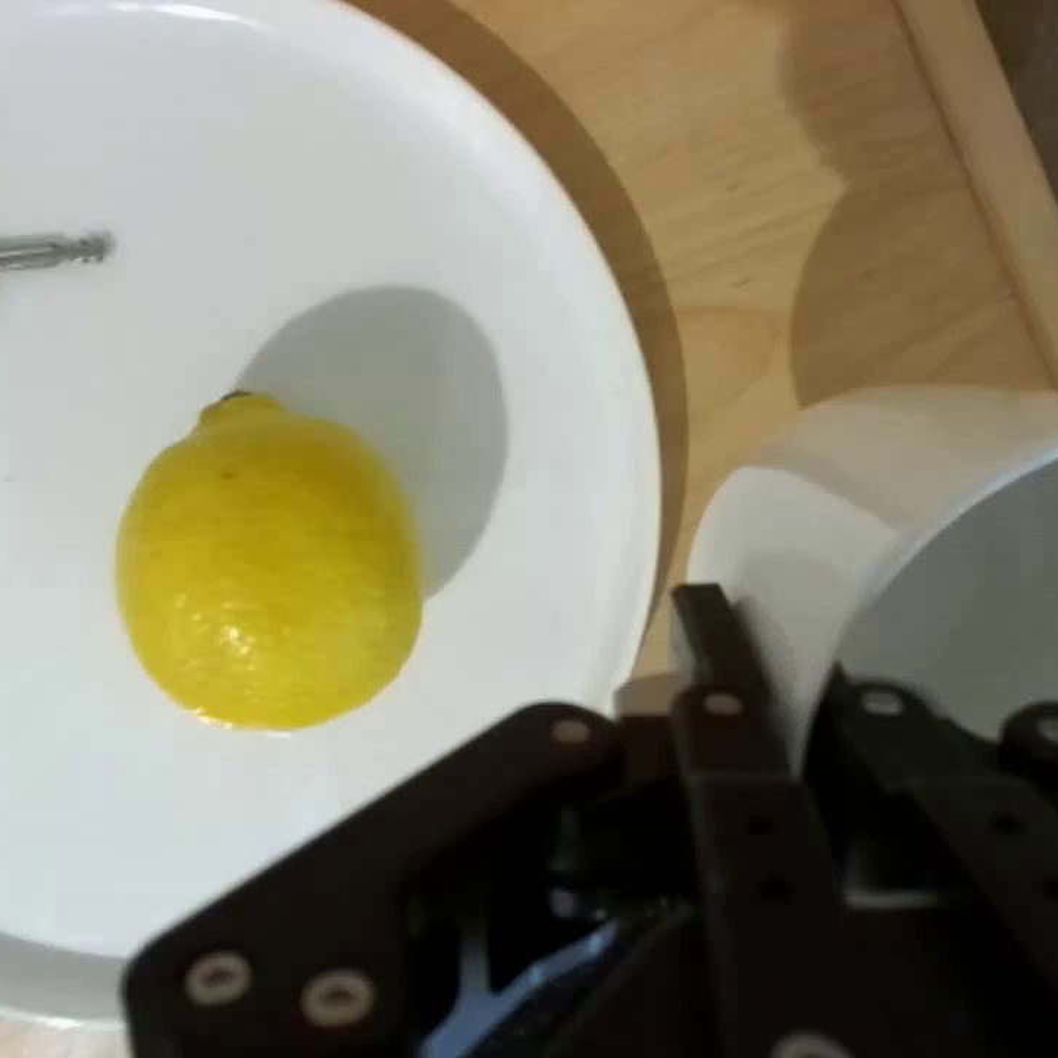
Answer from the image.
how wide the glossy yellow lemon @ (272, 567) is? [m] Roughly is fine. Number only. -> 0.07
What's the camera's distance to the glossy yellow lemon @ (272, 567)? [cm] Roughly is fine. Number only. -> 22
